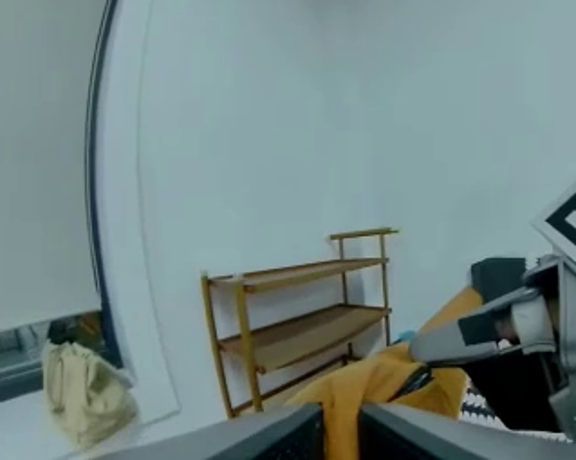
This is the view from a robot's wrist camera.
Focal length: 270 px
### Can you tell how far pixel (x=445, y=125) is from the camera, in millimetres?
Around 1030 millimetres.

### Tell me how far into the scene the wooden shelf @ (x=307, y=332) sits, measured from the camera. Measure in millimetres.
Around 929 millimetres.

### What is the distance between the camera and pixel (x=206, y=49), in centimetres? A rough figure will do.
Around 95 centimetres.

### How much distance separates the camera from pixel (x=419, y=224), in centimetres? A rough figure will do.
Around 112 centimetres.

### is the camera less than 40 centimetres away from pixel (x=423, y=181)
No.

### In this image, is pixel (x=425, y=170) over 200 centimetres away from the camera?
No.

